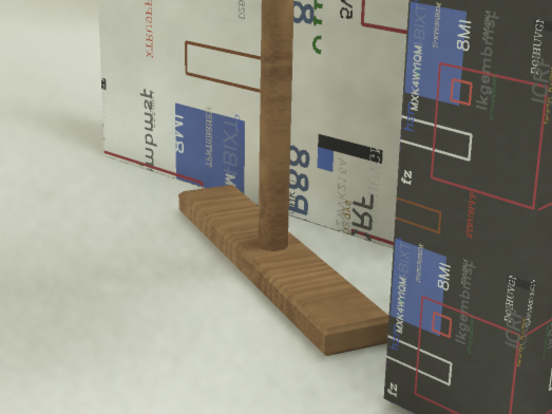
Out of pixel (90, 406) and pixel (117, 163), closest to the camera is pixel (90, 406).
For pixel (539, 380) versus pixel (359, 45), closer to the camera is pixel (539, 380).
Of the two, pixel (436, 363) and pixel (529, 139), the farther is pixel (436, 363).
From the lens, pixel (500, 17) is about 0.298 m away.
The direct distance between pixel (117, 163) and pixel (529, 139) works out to 0.343 m.
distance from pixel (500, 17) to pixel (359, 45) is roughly 0.183 m
